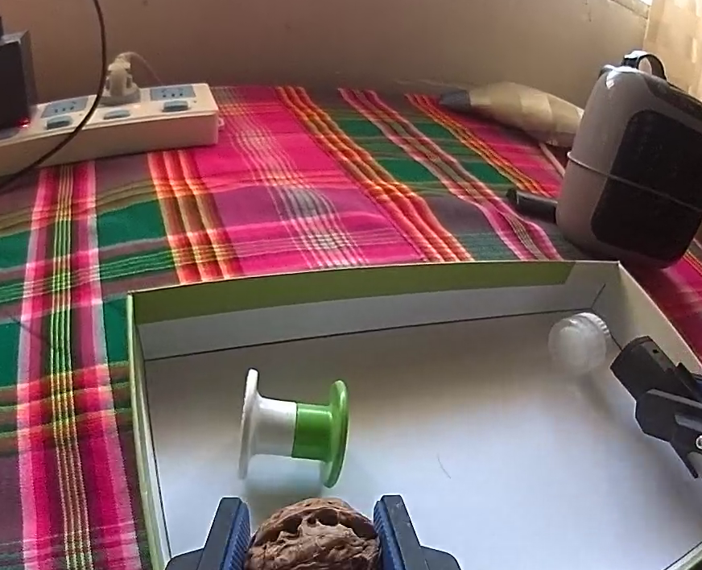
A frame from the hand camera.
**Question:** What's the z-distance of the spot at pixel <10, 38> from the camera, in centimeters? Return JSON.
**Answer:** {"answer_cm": 25.1}

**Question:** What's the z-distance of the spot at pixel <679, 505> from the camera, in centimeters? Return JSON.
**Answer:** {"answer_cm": 17.1}

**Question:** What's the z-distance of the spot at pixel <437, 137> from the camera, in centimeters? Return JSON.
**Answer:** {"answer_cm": 42.6}

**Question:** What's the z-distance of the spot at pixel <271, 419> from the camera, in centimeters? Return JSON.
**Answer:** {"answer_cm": 13.8}

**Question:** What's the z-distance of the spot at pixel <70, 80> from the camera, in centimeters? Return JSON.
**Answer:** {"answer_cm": 41.4}

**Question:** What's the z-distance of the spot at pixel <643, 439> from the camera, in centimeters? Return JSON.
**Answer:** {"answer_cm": 19.6}

